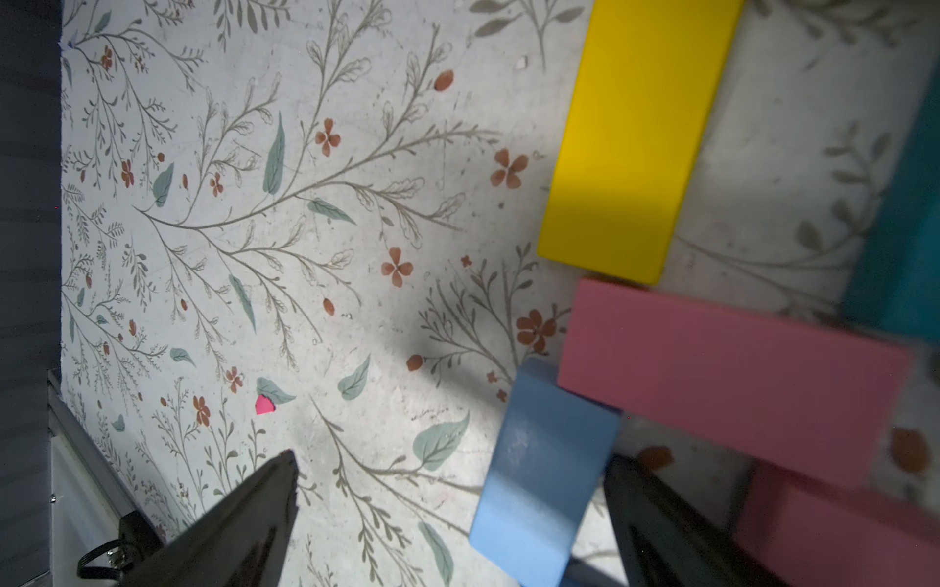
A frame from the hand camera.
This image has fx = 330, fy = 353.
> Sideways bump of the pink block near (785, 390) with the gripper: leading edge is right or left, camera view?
Right
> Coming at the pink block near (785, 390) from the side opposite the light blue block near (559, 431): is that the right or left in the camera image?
Right
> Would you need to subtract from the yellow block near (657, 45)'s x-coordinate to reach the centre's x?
Yes
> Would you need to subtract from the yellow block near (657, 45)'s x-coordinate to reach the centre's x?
Yes
